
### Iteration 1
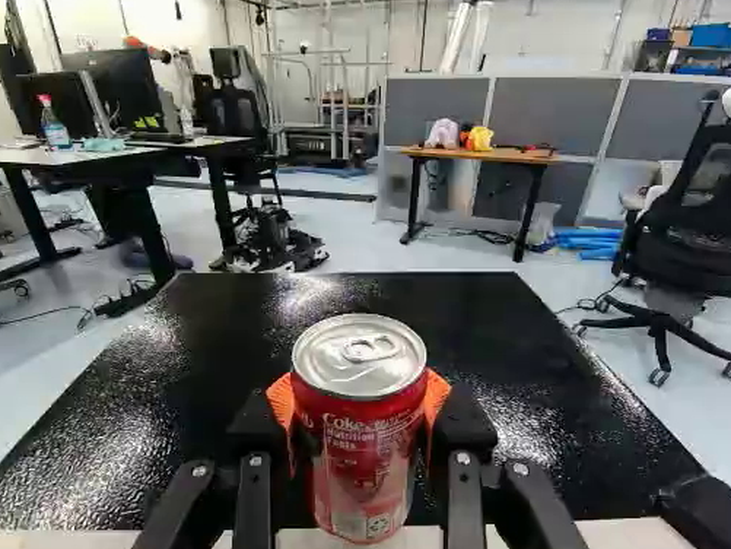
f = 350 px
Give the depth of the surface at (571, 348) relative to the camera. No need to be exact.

0.3 m

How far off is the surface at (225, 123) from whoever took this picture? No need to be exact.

2.5 m

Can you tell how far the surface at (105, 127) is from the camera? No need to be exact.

1.9 m

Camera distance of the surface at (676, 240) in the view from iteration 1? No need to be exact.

1.5 m


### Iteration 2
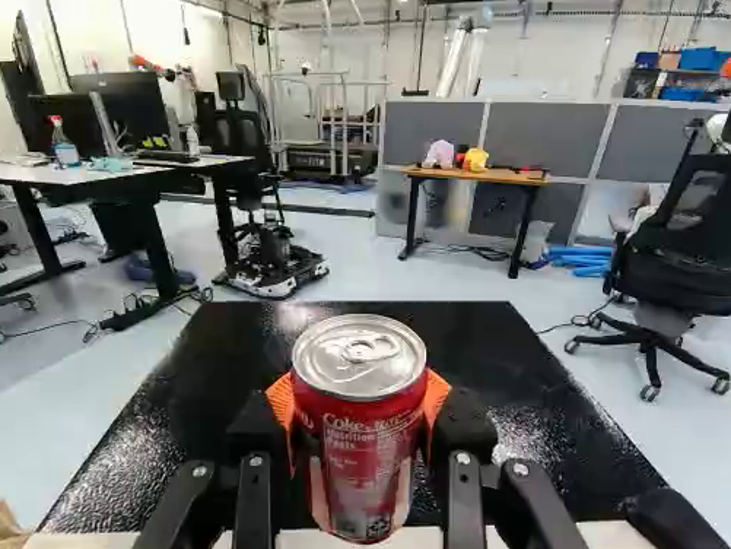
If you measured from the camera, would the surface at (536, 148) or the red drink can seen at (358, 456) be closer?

the red drink can seen at (358, 456)

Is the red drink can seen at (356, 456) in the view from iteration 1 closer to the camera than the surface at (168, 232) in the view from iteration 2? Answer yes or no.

yes

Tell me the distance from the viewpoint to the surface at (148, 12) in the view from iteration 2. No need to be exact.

6.3 m

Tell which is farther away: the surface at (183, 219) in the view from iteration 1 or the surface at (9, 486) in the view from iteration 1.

the surface at (183, 219) in the view from iteration 1

